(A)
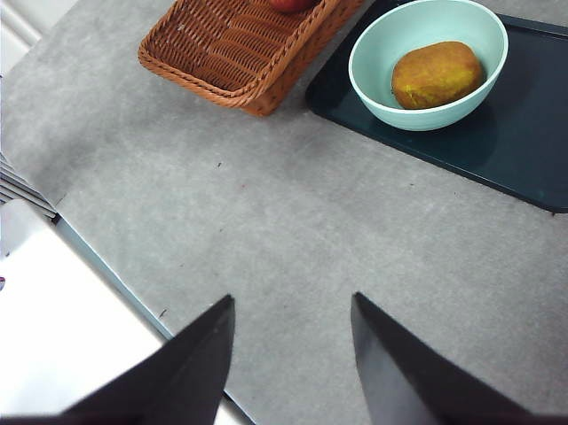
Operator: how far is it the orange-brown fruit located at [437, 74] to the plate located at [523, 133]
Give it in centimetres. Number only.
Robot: 8.4
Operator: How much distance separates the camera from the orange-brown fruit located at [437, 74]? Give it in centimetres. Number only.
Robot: 31.9
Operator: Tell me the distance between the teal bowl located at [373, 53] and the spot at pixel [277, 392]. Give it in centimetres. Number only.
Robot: 29.5
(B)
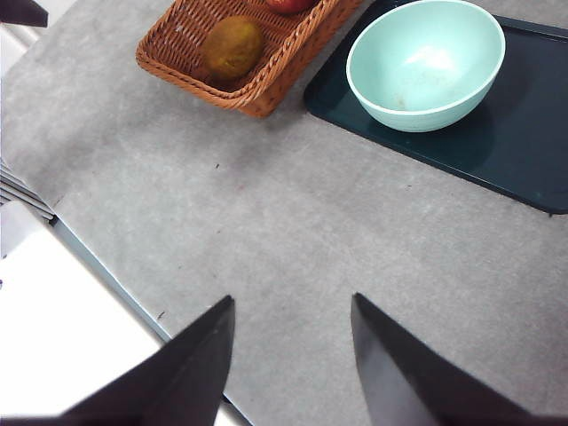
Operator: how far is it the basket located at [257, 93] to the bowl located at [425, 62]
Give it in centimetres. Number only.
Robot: 15.8
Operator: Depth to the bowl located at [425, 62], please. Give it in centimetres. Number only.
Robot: 37.3
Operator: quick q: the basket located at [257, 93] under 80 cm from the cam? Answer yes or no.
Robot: Yes.
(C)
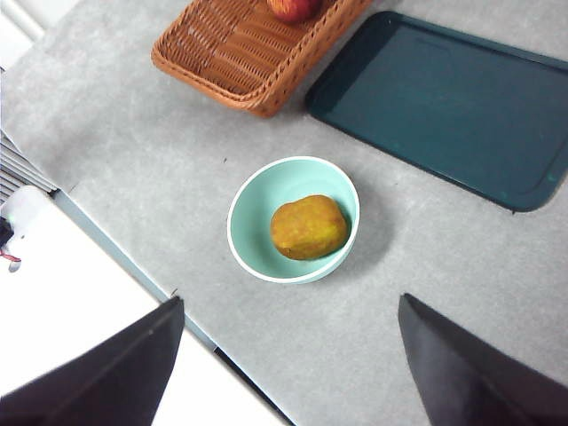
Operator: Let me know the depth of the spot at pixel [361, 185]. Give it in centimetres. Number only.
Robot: 40.4
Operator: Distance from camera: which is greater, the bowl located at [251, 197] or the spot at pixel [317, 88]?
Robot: spot at pixel [317, 88]
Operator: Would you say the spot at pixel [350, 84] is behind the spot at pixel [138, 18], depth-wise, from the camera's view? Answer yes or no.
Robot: No.
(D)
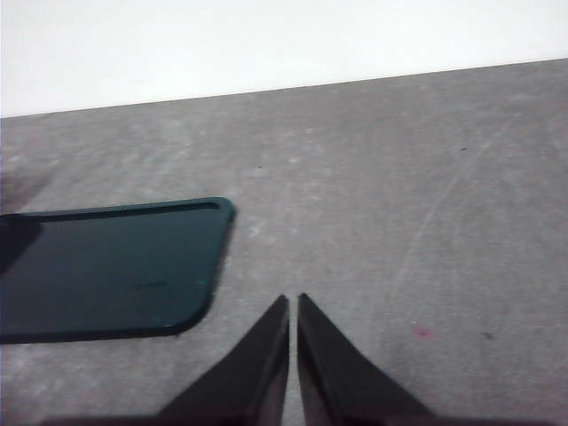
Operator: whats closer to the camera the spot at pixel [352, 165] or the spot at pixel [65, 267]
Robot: spot at pixel [65, 267]
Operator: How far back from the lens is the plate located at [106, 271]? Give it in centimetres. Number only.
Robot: 32.8
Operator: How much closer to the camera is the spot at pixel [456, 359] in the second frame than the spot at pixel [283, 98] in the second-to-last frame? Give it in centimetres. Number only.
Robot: 18.6
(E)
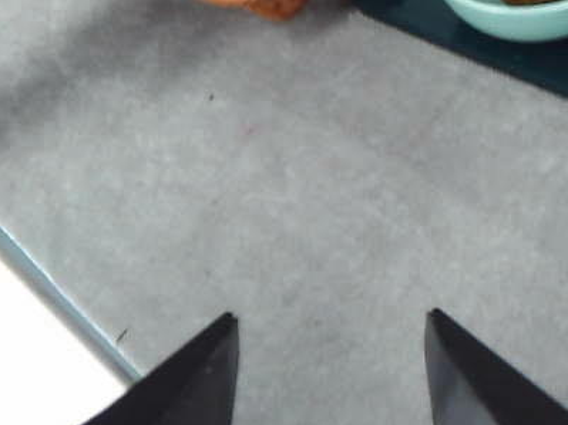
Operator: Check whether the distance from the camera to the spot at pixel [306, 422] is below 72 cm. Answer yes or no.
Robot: Yes.
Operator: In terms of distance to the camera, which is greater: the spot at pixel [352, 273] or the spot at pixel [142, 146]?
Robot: spot at pixel [142, 146]
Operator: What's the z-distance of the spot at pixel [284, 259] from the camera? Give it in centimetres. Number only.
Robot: 35.4
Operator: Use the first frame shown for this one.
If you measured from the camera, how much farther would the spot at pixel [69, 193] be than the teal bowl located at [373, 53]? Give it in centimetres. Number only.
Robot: 12.0
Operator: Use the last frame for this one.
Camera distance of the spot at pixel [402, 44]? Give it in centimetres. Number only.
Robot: 37.6
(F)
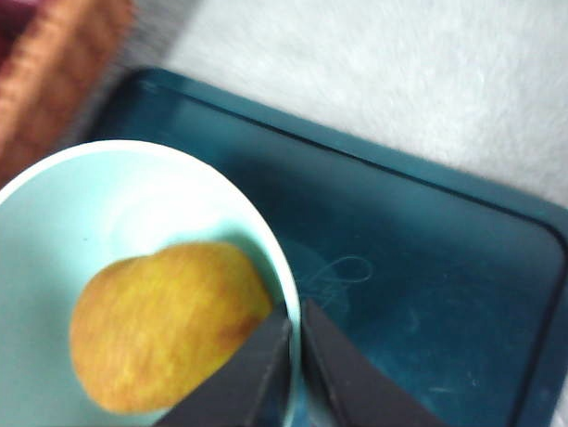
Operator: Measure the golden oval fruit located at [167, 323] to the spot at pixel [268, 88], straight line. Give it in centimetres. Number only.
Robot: 14.9
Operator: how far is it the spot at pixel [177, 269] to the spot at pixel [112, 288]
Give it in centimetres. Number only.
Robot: 2.3
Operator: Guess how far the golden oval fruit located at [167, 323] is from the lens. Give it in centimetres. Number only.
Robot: 12.6
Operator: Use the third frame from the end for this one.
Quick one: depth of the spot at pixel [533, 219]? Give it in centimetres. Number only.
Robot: 32.3
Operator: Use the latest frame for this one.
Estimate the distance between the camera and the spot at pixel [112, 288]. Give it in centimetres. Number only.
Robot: 13.7
